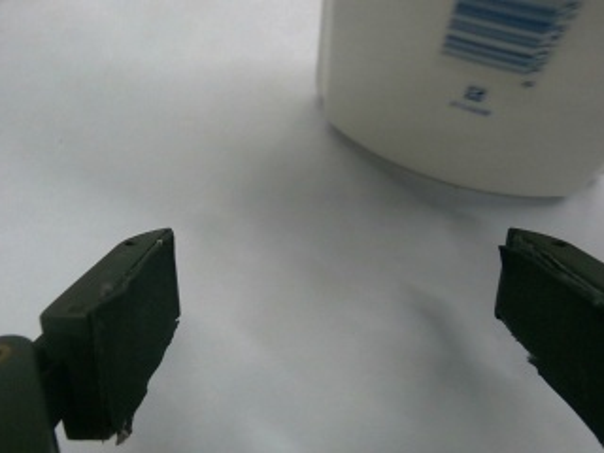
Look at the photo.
[request] Of the spot at 512,233 and the spot at 501,391, which one is farther from the camera? Answer in a sentence.
[reply] That's the spot at 501,391.
[request] What's the distance from my viewpoint to the white bottle at 506,89 (centimeters)? Answer in a sentence.
[reply] Its depth is about 9.8 centimeters.
[request] Estimate the camera's range to the spot at 410,251. Report lengths in centimeters. Tell me briefly.
[reply] About 13.1 centimeters.
[request] Measure the white bottle at 506,89 to the spot at 310,367, straight line. Report lengths in centimeters. Tell me briefly.
[reply] Around 8.9 centimeters.
[request] Give me the depth of the spot at 348,40. Report lengths in centimeters. Answer in a sentence.
[reply] The depth is 11.3 centimeters.
[request] Work out how far the spot at 310,367 is from the camera's viewpoint. Report lengths in centimeters. Answer in a sentence.
[reply] The camera is 11.7 centimeters from the spot at 310,367.
[request] which of the spot at 272,329 and the spot at 518,99 does the camera see from farther away
Answer in a sentence.
[reply] The spot at 272,329 is the farther one.
